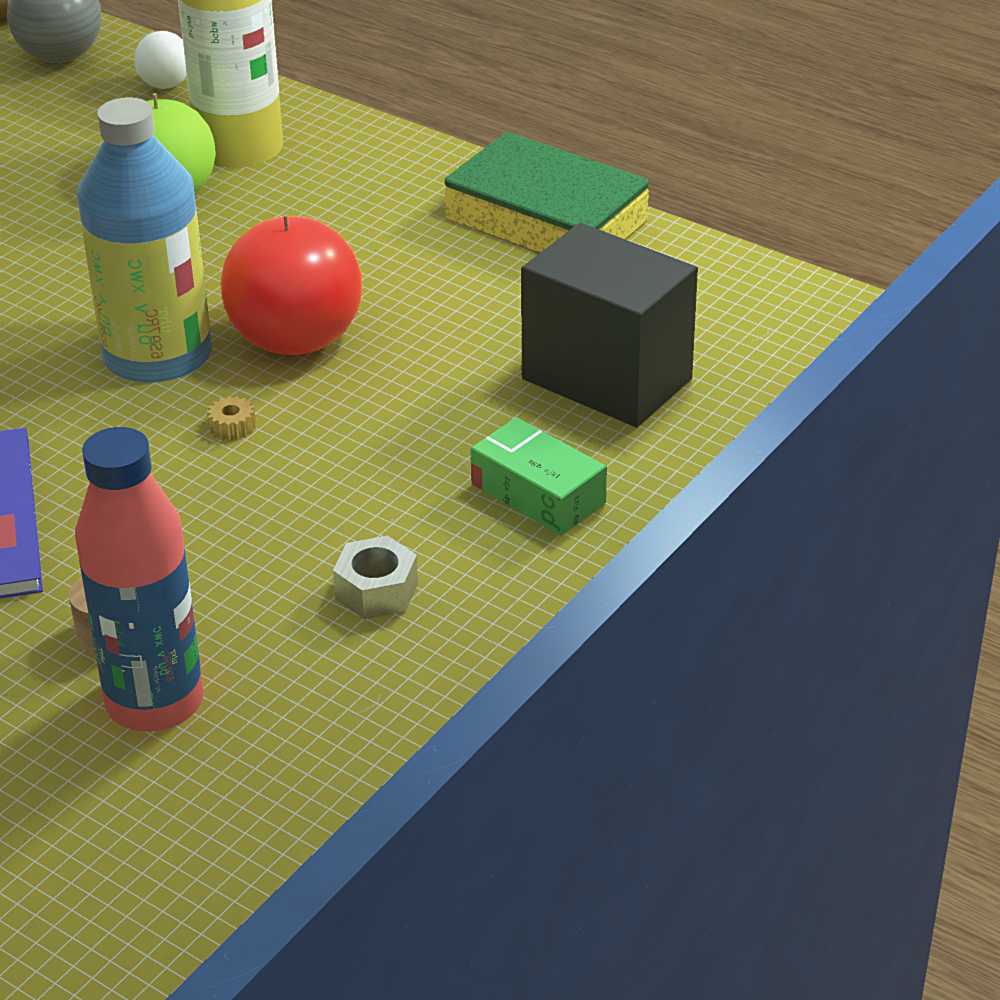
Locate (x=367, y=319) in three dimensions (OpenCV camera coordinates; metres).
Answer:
(-0.081, -0.110, 1.368)

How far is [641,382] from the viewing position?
49.68 inches

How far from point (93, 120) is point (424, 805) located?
808 millimetres

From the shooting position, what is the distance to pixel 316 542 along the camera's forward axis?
1.206 metres

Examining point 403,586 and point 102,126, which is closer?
point 403,586

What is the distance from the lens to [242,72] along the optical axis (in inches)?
57.64

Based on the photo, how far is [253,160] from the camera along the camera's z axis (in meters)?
1.507

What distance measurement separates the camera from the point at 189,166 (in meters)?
1.439

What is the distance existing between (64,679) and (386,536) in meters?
0.182

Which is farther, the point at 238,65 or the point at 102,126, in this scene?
the point at 238,65

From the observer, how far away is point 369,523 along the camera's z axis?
1218 millimetres

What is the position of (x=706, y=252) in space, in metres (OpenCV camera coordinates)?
(0.131, -0.157, 1.420)

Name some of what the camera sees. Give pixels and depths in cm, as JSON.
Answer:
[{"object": "ball", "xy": [161, 60], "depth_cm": 156.4}]

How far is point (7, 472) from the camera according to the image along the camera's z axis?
4.069 ft

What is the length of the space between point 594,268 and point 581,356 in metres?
0.051

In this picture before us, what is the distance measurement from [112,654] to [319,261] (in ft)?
1.046

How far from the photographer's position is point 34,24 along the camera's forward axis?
5.179 ft

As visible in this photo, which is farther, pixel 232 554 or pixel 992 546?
pixel 992 546
